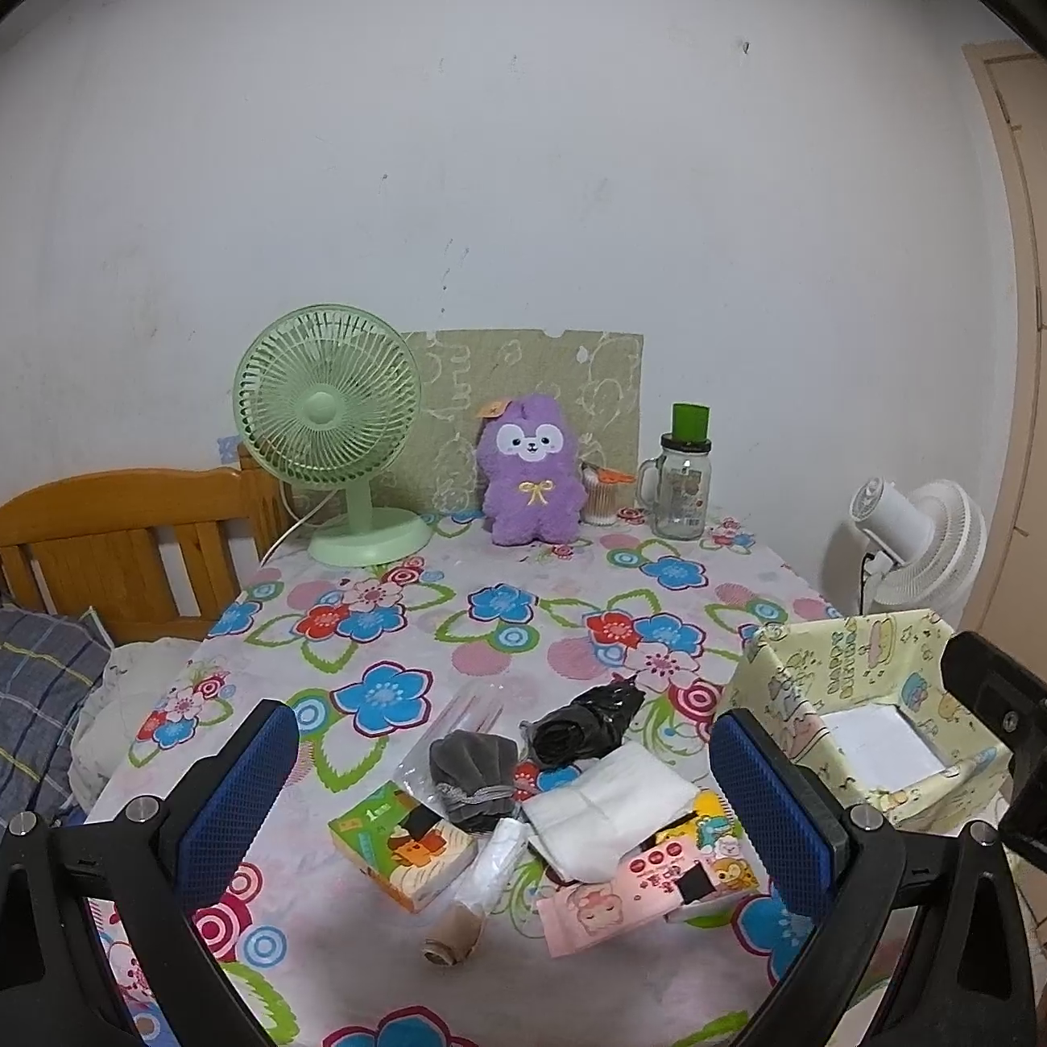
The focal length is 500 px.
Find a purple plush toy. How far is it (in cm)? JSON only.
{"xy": [533, 467], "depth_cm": 64.8}
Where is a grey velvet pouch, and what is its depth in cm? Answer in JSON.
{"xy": [467, 777], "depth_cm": 27.1}
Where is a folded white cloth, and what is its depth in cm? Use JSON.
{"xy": [614, 805], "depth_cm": 24.1}
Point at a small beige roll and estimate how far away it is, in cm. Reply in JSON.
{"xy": [444, 943], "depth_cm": 18.6}
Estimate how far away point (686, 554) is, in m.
0.63
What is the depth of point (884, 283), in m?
0.62
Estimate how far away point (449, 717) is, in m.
0.36
